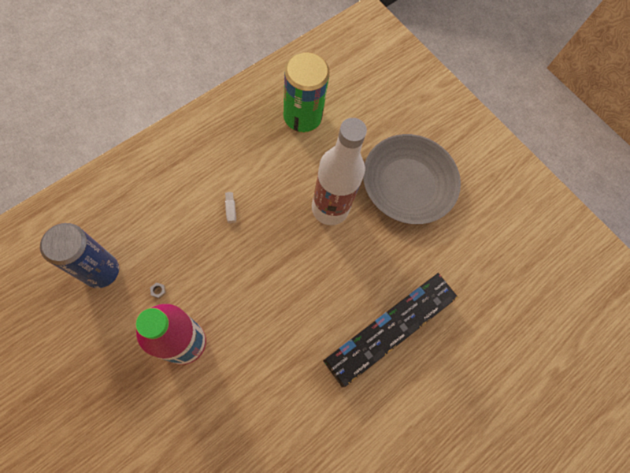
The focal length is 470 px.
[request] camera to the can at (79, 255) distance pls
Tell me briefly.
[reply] It's roughly 55.5 centimeters from the lens.
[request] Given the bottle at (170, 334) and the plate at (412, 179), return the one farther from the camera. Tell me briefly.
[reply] The more distant is the plate.
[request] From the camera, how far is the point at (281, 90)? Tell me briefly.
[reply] Roughly 80.6 centimeters.
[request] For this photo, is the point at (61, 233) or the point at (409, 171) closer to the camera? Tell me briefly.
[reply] The point at (61, 233) is closer.
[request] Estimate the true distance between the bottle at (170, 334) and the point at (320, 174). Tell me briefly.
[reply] Straight line: 27.0 centimeters.
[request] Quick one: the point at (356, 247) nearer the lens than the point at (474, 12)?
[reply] Yes
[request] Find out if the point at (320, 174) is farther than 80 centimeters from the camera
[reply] No
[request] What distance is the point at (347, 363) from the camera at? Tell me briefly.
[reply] The depth is 63.4 centimeters.
